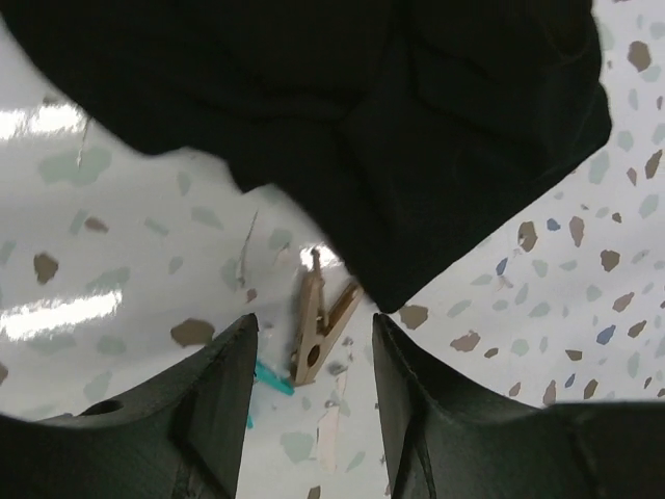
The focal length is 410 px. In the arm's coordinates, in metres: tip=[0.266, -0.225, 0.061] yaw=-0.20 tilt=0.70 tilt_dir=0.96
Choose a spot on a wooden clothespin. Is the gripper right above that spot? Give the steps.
Wooden clothespin: at (322, 326)
Spot straight below the gripper: (285, 281)
Error right in the image ≈ 0.017 m
Error up in the image ≈ -0.022 m
Image right, in the arm's axes = (cos(yaw), sin(yaw)) = (cos(-0.20), sin(-0.20)) = (0.980, -0.199)
Image up, in the arm's axes = (-sin(yaw), cos(yaw)) = (0.199, 0.980)
Move = error right · image right + error up · image up = 0.017 · (0.980, -0.199) + (-0.022) · (0.199, 0.980) = (0.012, -0.025) m
Goal = tip + move = (0.266, -0.225) + (0.012, -0.025) = (0.278, -0.250) m
Length of the move = √(0.012² + (-0.025)²) = 0.028 m
Lined up (within 0.02 m)? 0.028 ≥ 0.02, so no
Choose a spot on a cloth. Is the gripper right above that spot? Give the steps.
Cloth: at (411, 120)
Spot straight below the gripper: (285, 281)
Error right in the image ≈ 0.051 m
Error up in the image ≈ 0.076 m
Image right, in the arm's axes = (cos(yaw), sin(yaw)) = (cos(-0.20), sin(-0.20)) = (0.980, -0.199)
Image up, in the arm's axes = (-sin(yaw), cos(yaw)) = (0.199, 0.980)
Move = error right · image right + error up · image up = 0.051 · (0.980, -0.199) + 0.076 · (0.199, 0.980) = (0.065, 0.064) m
Goal = tip + move = (0.266, -0.225) + (0.065, 0.064) = (0.331, -0.161) m
Length of the move = √(0.065² + 0.064²) = 0.091 m
Lined up (within 0.02 m)? 0.091 ≥ 0.02, so no
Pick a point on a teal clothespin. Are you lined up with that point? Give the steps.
Teal clothespin: at (264, 374)
Spot straight below the gripper: (285, 281)
Error right in the image ≈ -0.013 m
Error up in the image ≈ -0.043 m
Image right, in the arm's axes = (cos(yaw), sin(yaw)) = (cos(-0.20), sin(-0.20)) = (0.980, -0.199)
Image up, in the arm's axes = (-sin(yaw), cos(yaw)) = (0.199, 0.980)
Move = error right · image right + error up · image up = -0.013 · (0.980, -0.199) + (-0.043) · (0.199, 0.980) = (-0.021, -0.040) m
Goal = tip + move = (0.266, -0.225) + (-0.021, -0.040) = (0.245, -0.265) m
Length of the move = √((-0.021)² + (-0.040)²) = 0.045 m
Lined up (within 0.02 m)? 0.045 ≥ 0.02, so no
